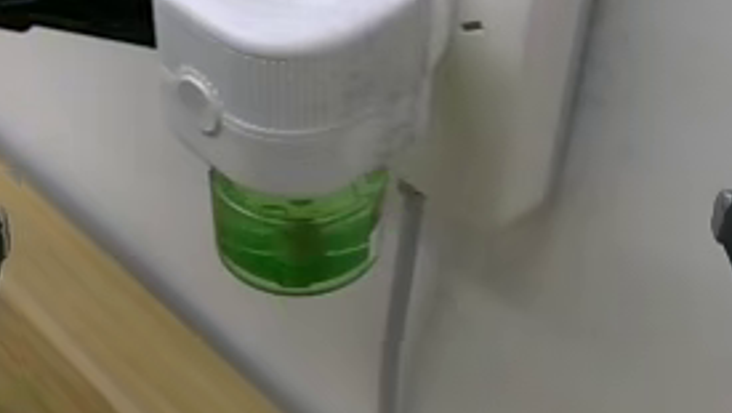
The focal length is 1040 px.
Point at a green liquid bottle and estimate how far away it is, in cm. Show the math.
Position in the image: (280, 246)
Endpoints: (216, 233), (376, 233)
Size in the image = 376 − 216 = 160 px
Physical size ≈ 3.6 cm
Depth = focal length × physical size ÷ size in the image = 1040 × 3.6 ÷ 160 = 23.4 cm
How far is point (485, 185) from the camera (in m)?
0.25
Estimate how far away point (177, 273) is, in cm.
51.8
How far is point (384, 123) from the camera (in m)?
0.21
